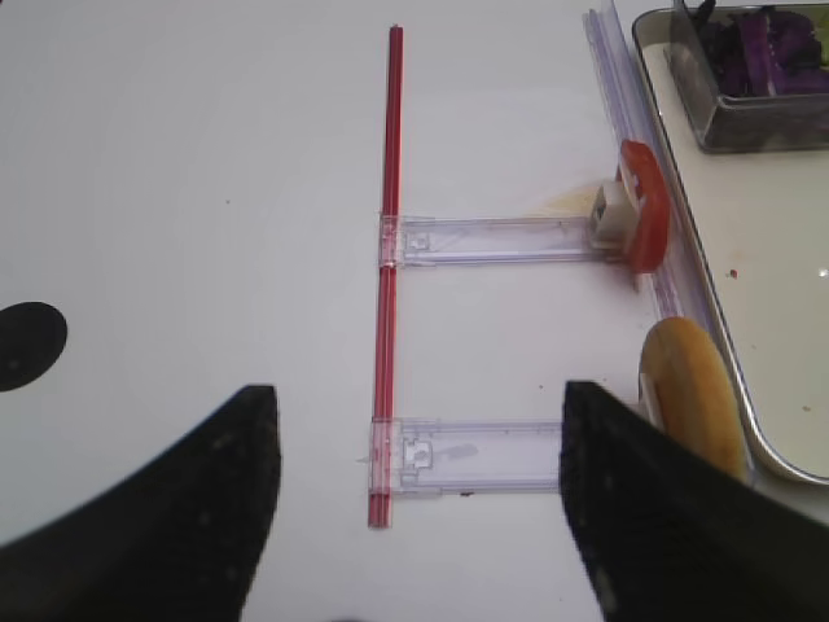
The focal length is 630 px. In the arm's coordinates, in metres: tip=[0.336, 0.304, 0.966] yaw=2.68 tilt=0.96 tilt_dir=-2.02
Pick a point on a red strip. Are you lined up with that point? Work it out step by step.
Red strip: pixel (386, 301)
Spot straight below the gripper: (426, 593)
Error right in the picture ~ -0.021 m
Error up in the picture ~ 0.161 m
Picture right, in the arm's axes = (cos(yaw), sin(yaw)) = (cos(2.68), sin(2.68)) = (-0.895, 0.445)
Picture up, in the arm's axes = (-sin(yaw), cos(yaw)) = (-0.445, -0.895)
Move = error right * picture right + error up * picture up = -0.021 * (-0.895, 0.445) + 0.161 * (-0.445, -0.895) = (-0.053, -0.153) m
Goal = tip + move = (0.336, 0.304) + (-0.053, -0.153) = (0.283, 0.151) m
Length of the move = sqrt((-0.053)**2 + (-0.153)**2) = 0.162 m
Lined up (within 0.02 m)? 0.162 >= 0.02, so no
